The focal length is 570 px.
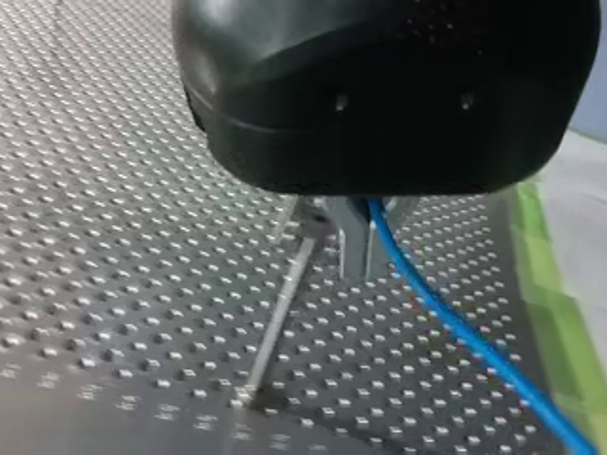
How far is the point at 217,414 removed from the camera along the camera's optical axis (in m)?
0.299

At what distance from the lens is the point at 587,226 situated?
60.3 cm

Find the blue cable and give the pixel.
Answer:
[452,319]

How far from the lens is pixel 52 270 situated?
34.7cm

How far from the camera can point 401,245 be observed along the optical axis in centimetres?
46.9

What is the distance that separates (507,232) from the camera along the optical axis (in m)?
0.536

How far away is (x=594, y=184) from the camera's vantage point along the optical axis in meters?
0.703

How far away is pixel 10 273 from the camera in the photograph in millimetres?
336

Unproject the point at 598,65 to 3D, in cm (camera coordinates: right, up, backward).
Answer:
(52.7, 29.0, -103.0)

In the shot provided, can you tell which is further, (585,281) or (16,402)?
(585,281)

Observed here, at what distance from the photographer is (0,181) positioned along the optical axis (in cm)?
40.0

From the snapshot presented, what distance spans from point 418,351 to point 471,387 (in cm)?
4.0

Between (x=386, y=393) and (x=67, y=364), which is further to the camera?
(x=386, y=393)

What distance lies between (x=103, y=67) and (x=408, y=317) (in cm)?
39.0

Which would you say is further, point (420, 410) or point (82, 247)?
point (82, 247)

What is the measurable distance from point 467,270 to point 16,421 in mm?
337

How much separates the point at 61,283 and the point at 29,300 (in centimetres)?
2.1

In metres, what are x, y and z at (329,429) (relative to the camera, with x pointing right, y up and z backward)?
(0.014, -0.110, -0.309)
